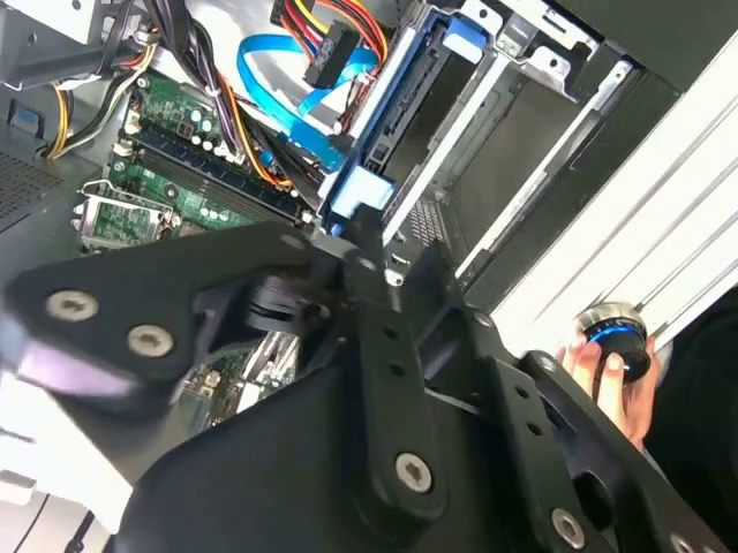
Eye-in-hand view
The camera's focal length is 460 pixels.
Give me the range from the camera to the surface at <159, 133>.
(a) 0.915 metres (b) 0.208 metres (c) 0.558 metres (d) 0.341 metres
d
Say how far the surface at <57, 150> is from the surface at <416, 150>.
(a) 0.048 metres (b) 0.160 metres (c) 0.290 metres (d) 0.088 metres
c
From where this photo was taken, how far away is the surface at <57, 150>?
(a) 0.342 metres (b) 0.175 metres (c) 0.090 metres
a
What's the z-distance of the surface at <573, 440> from the camera?
(a) 0.102 metres (b) 0.457 metres (c) 0.216 metres (d) 0.048 metres
a
Need depth of the surface at <270, 408> from the camera.
(a) 0.035 metres (b) 0.071 metres
b
